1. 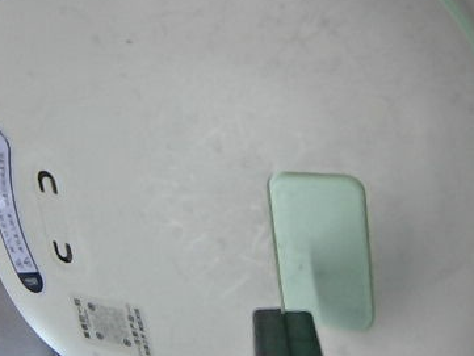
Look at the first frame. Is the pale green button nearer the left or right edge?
Right
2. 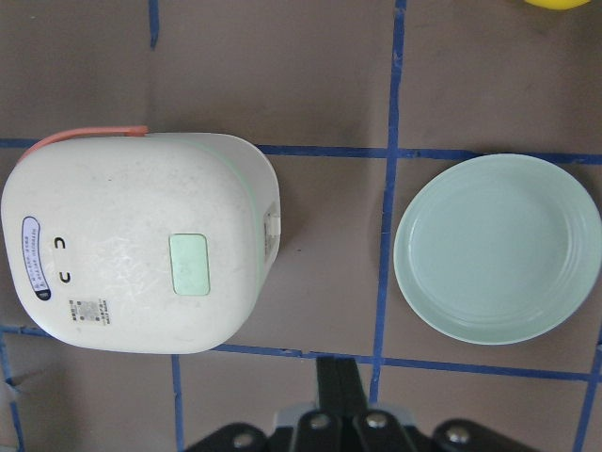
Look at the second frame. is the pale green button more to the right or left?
Left
